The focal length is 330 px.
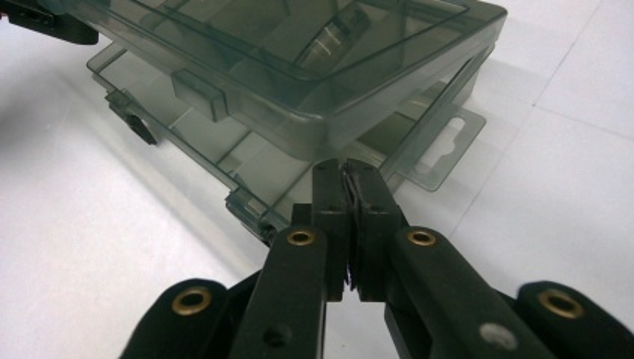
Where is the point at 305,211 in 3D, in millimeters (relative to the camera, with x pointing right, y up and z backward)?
(-3, -9, -90)

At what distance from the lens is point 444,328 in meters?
0.052

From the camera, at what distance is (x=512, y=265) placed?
0.442ft

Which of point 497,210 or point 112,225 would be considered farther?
point 112,225

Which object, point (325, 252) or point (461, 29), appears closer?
point (325, 252)

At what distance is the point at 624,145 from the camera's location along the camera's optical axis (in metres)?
0.150

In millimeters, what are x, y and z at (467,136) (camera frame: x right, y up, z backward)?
(61, 18, -130)

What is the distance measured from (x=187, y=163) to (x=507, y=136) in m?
0.178

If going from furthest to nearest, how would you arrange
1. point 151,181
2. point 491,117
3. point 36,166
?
point 36,166, point 151,181, point 491,117

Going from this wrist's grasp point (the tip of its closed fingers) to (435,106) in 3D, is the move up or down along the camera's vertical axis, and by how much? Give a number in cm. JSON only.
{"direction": "up", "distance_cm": 3.8}

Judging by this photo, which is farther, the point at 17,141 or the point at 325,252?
the point at 17,141

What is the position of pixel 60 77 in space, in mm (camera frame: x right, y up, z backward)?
(-212, 86, -268)

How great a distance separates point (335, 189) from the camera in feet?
0.295

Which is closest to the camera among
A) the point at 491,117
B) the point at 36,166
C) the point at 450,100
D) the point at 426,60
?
the point at 426,60

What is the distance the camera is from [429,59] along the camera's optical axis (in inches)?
4.58

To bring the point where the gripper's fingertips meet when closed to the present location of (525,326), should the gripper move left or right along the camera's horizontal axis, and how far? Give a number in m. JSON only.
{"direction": "right", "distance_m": 0.023}

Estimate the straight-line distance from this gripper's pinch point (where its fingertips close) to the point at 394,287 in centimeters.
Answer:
4.3

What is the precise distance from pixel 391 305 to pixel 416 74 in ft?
0.257

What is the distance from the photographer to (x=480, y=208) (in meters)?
0.149

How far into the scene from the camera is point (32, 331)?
0.535 ft

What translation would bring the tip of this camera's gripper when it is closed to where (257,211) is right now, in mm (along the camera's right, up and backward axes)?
(-31, -4, -13)

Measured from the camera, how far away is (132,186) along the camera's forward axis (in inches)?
7.69

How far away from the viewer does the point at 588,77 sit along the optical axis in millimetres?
171

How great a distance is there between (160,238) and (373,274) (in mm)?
135

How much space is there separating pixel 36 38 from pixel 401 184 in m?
0.365

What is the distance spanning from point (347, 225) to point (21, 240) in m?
0.216

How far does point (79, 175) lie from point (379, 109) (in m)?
0.203
